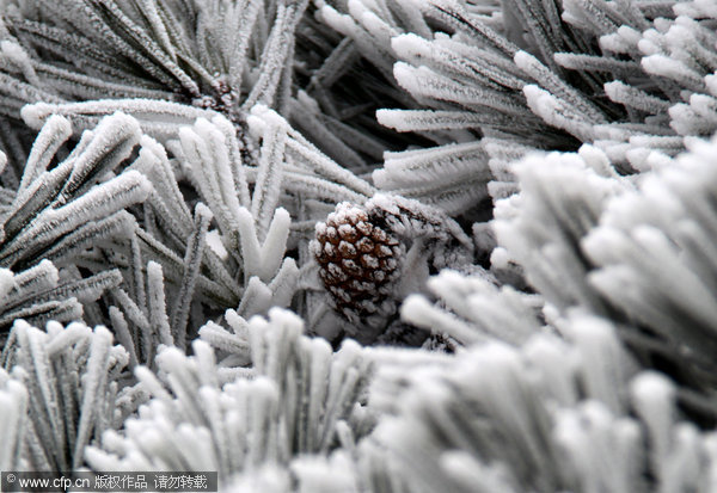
[INFO] depth order pixel (466,411) vs pixel (207,19) - farther: pixel (207,19)
[INFO] the small pine cone seen at (360,263) range from camera: 38.5 cm
[INFO] pixel (453,85) distance to camera: 42.1 cm
[INFO] depth of pixel (648,287): 26.2 cm
